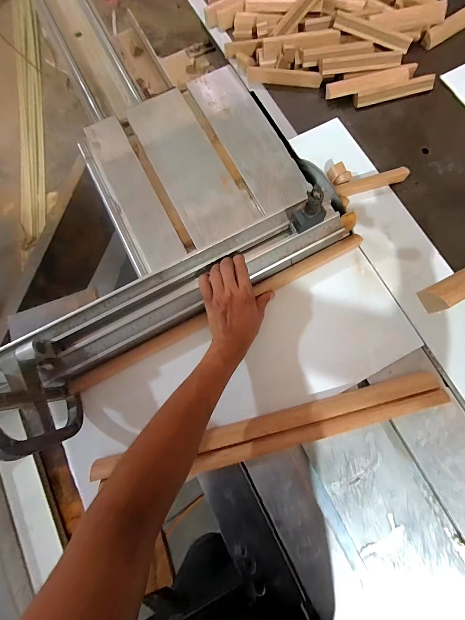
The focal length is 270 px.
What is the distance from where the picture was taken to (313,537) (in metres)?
0.410

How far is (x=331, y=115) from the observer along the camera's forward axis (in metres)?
0.557

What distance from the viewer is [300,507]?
1.389 ft

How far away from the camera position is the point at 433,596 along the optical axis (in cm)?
38.9

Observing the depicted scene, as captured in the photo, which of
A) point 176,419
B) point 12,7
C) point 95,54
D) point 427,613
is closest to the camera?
point 176,419

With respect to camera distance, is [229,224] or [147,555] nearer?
[147,555]

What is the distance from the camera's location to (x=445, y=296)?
26.7cm

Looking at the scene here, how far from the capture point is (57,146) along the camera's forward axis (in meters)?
1.596

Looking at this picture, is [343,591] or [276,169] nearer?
[343,591]

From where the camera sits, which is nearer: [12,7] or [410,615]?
[410,615]

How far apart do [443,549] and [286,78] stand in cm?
89.8

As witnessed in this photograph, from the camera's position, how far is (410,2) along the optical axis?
590 millimetres

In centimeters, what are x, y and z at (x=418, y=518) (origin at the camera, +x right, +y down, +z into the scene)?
(28.4, 31.6, 40.6)

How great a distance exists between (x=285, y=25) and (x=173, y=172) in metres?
0.406

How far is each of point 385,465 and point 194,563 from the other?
533 millimetres

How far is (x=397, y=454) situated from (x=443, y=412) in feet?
0.337

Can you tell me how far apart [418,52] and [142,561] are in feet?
3.218

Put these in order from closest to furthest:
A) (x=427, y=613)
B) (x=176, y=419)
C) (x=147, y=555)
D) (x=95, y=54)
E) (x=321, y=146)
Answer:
(x=147, y=555) < (x=176, y=419) < (x=427, y=613) < (x=321, y=146) < (x=95, y=54)

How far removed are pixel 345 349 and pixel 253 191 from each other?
0.348m

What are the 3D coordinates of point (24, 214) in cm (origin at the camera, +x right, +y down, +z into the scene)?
(-109.8, -50.7, 147.9)

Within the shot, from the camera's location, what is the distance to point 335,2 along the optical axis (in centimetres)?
56.3

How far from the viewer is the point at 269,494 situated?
1.407ft

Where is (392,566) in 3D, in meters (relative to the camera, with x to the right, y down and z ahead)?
(0.234, 0.375, 0.394)
